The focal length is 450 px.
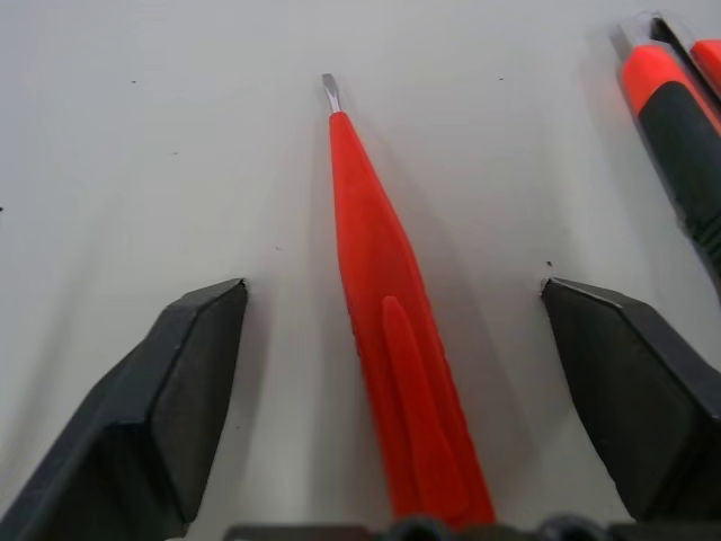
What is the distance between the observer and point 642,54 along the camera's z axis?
0.406ft

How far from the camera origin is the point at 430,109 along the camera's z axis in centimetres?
12.4

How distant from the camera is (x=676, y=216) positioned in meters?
0.106

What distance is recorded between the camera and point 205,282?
0.103 m

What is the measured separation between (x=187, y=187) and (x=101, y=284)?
3.2 centimetres

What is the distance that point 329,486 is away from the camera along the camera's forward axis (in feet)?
0.270

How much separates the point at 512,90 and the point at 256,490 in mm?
121

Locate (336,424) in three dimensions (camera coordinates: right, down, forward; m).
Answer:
(-0.005, 0.030, 0.087)

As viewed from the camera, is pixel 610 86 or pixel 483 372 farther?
pixel 610 86

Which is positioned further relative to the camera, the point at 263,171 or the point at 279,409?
the point at 263,171

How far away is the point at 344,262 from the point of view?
100 mm

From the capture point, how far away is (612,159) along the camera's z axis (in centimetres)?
11.4

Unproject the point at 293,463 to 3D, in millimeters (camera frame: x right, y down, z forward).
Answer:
(-13, 37, 84)

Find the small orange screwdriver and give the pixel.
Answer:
(384, 326)

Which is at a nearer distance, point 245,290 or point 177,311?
point 177,311

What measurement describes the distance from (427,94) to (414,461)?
0.320 ft

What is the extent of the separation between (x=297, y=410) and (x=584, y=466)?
0.056m

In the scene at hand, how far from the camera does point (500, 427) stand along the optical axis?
8.6cm
